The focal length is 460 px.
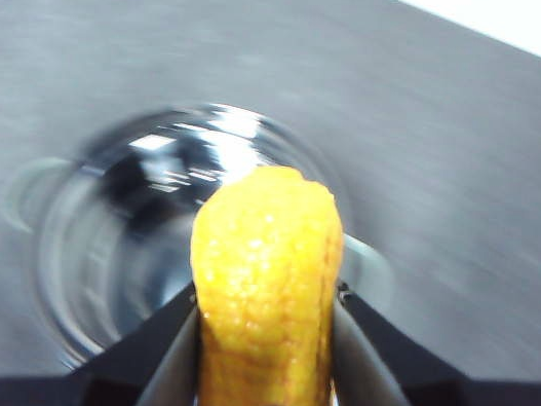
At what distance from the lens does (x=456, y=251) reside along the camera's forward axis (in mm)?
482

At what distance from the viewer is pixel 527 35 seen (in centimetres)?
58.8

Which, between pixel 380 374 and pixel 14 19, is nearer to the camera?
pixel 380 374

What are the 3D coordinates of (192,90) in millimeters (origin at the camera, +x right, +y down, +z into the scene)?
(-98, -141, 581)

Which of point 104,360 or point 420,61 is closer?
point 104,360

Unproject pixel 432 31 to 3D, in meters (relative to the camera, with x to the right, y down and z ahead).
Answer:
(0.217, -0.230, 0.624)

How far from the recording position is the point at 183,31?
2.060ft

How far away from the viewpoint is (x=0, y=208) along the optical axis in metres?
0.505

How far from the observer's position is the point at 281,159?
1.301ft

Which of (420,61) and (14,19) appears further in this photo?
(14,19)

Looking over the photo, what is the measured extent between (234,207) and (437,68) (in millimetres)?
560

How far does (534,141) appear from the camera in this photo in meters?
0.543

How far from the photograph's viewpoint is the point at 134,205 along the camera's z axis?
418mm

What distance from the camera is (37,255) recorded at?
1.121 ft

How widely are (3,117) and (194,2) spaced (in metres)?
0.296

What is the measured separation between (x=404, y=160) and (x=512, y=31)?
0.784 ft

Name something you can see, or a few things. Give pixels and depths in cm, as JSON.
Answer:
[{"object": "yellow corn", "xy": [265, 254], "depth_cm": 10.1}, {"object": "open pot", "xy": [114, 264], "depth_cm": 41.3}]
